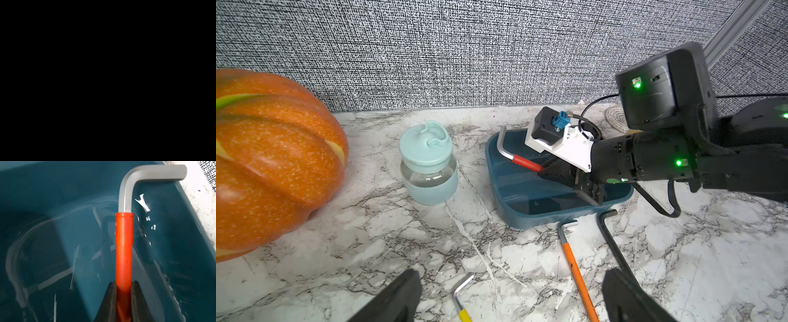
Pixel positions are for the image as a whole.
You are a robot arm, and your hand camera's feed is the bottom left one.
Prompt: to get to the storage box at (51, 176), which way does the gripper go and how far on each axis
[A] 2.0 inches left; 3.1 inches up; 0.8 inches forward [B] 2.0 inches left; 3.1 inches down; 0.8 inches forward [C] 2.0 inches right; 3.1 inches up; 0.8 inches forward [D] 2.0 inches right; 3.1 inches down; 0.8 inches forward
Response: A

